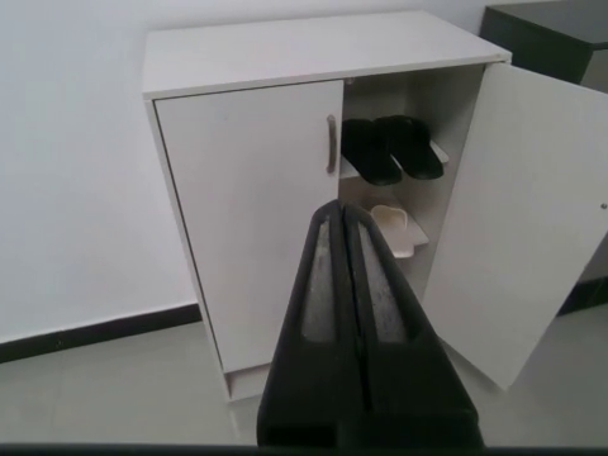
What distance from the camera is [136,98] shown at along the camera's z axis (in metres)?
0.85

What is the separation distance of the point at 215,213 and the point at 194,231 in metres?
0.05

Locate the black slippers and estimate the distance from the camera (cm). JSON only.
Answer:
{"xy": [392, 143], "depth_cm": 89.2}

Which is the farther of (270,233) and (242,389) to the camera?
(242,389)

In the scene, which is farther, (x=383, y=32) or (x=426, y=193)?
(x=426, y=193)

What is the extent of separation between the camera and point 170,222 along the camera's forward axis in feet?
3.47

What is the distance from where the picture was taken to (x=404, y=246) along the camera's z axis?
3.213 feet

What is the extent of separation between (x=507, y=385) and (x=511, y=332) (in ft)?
0.53

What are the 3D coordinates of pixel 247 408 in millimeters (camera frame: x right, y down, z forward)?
(-152, 487, 1113)

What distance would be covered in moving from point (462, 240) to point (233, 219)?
0.50 metres

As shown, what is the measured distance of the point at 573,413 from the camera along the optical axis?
110.9cm

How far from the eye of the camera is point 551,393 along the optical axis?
3.771ft

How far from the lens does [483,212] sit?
82.0 cm

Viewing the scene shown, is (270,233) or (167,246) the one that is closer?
(270,233)

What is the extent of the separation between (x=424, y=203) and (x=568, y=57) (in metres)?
0.41

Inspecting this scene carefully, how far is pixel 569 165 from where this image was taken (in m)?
0.65

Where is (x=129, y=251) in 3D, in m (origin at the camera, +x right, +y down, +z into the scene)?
(-0.453, 0.061, 1.082)

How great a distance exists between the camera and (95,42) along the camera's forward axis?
772mm
